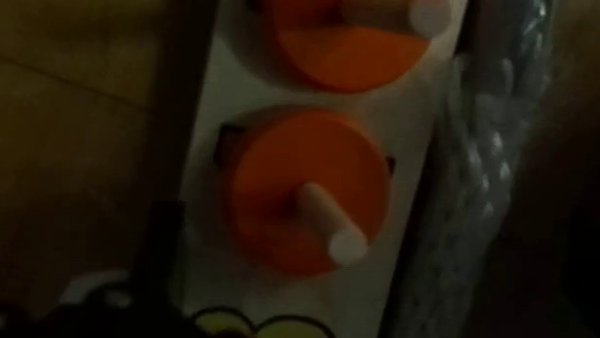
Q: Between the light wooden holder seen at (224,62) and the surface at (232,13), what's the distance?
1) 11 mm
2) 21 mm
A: 1) 11 mm
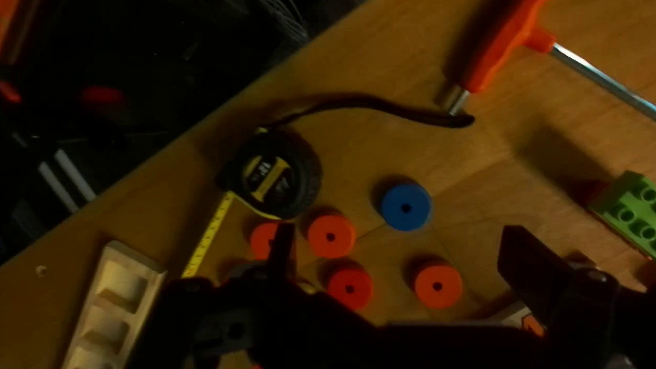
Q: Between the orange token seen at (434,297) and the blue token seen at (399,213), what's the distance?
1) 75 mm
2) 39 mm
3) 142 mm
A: 1) 75 mm
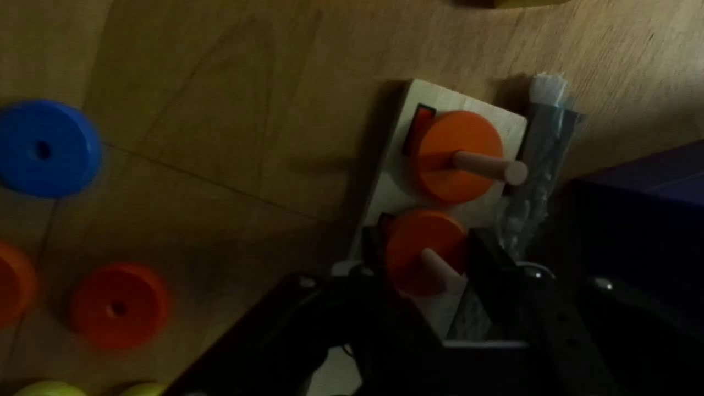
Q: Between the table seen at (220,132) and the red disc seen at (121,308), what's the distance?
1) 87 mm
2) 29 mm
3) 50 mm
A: 1) 87 mm
